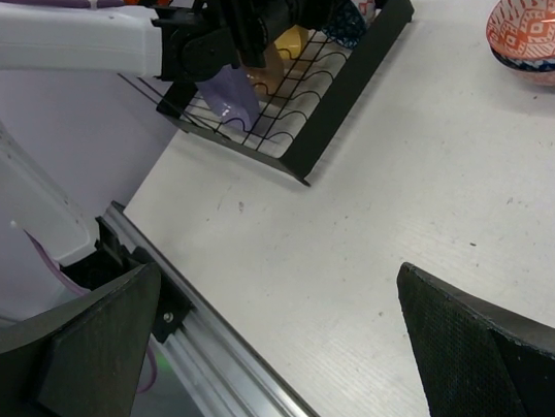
Question: what depth is the bowl located at (547, 20) at
I need it in centimeters.
Answer: 39.5 cm

Question: Should the TCP slide left or right to align with the bowl located at (547, 20)?
Answer: Right

